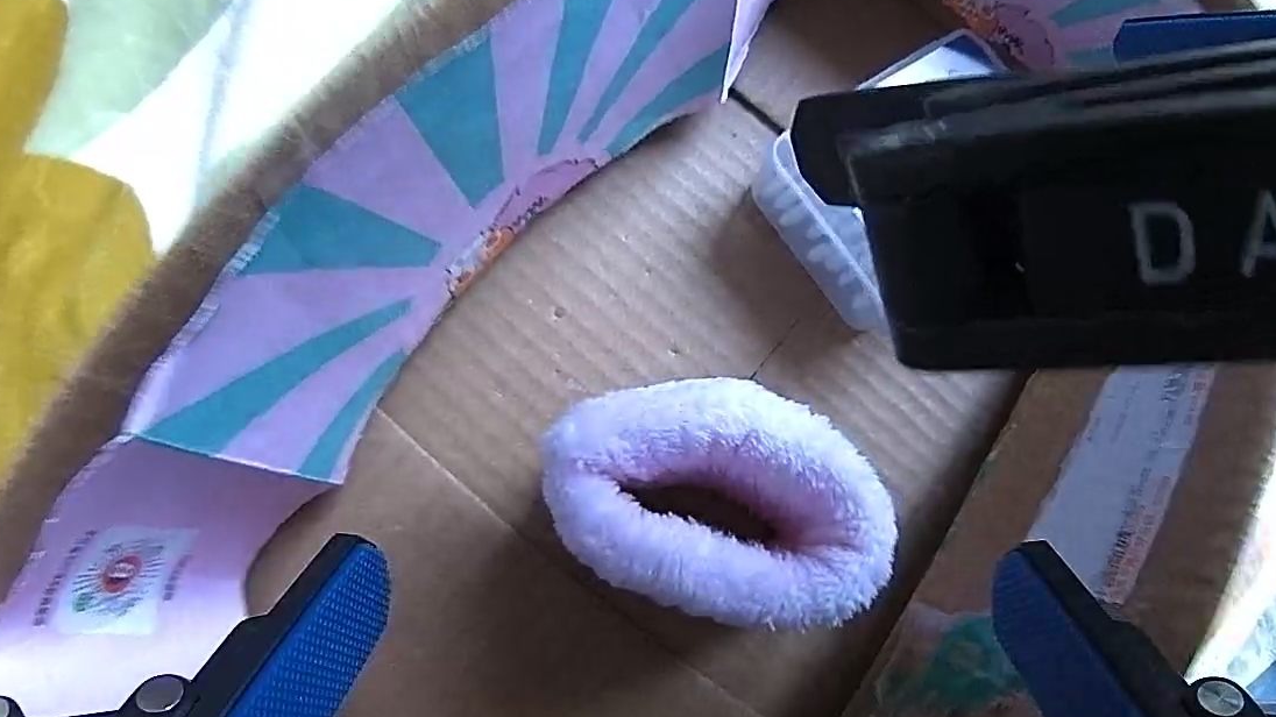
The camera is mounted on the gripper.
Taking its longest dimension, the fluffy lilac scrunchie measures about 7.1 centimeters.
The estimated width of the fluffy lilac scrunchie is 5.0 centimeters.
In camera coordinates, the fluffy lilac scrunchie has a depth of 14.6 centimeters.
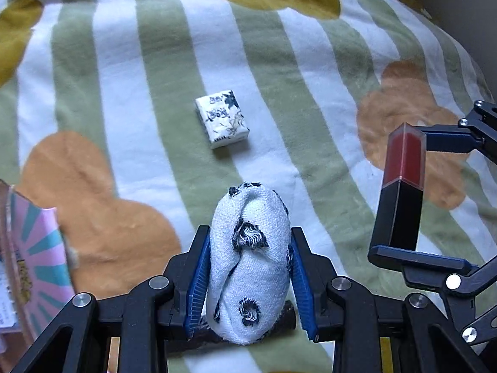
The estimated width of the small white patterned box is 4.6 centimeters.
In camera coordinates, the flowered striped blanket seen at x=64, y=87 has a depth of 28.0 centimeters.
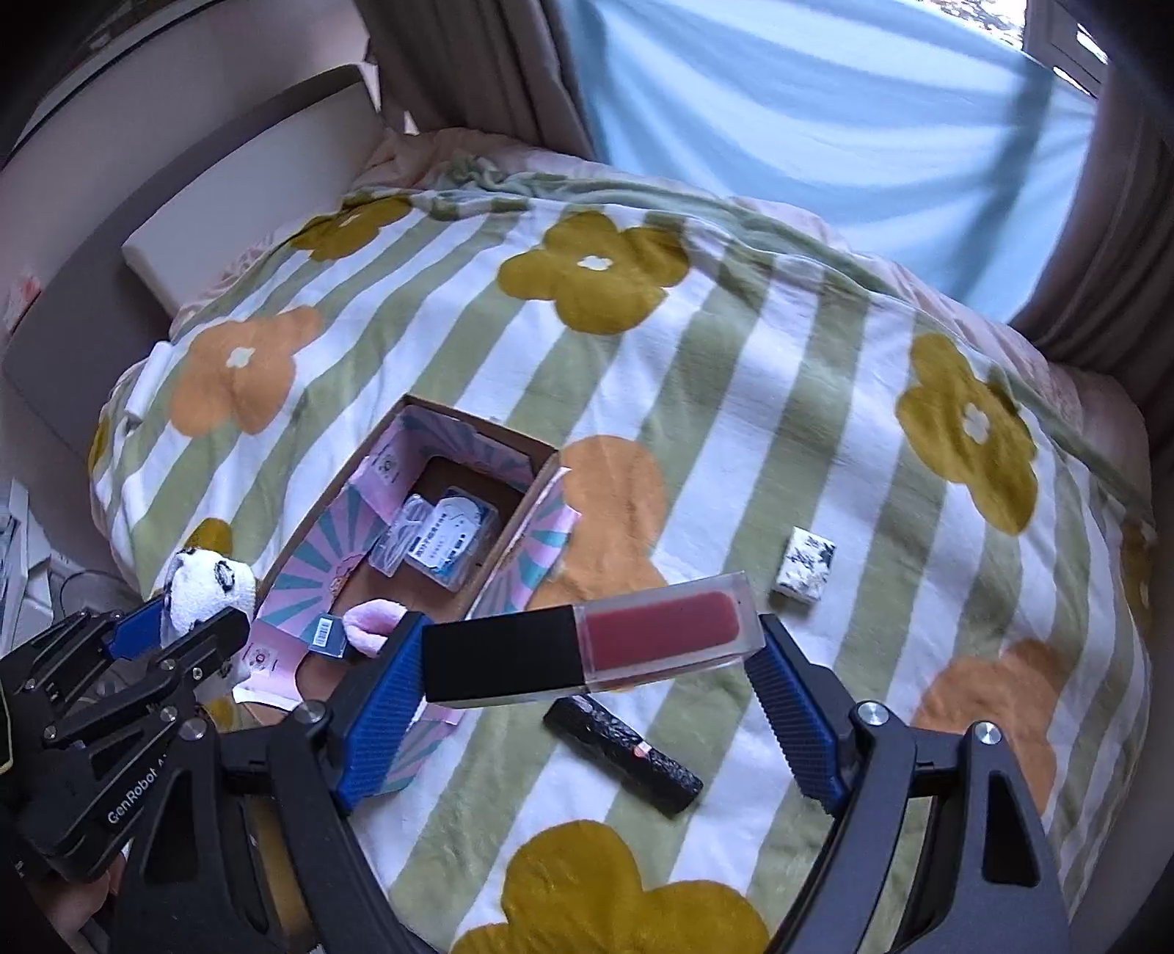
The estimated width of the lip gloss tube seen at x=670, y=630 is 2.0 centimeters.
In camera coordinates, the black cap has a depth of 9.8 centimeters.
